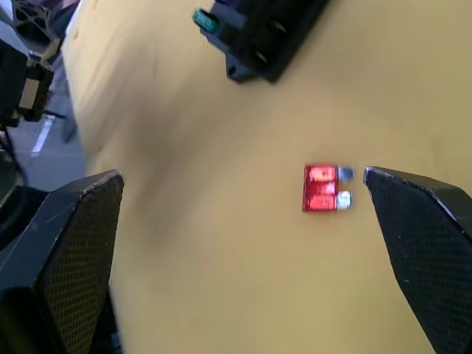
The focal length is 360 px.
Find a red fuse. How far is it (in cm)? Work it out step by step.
Position in the image: (322, 196)
Opposite edges: (326, 211), (328, 165)
Size in pixels = √((328 - 326)² + (211 - 165)²) = 46 px
Actual size ≈ 1.7 cm
Distance from the camera = focal length · actual size / size in pixels = 360 · 1.7 / 46 = 13.3 cm
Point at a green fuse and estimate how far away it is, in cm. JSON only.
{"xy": [206, 20], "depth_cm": 17.1}
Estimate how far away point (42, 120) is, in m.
0.226
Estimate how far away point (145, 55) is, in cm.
29.8
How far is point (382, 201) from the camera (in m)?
0.093
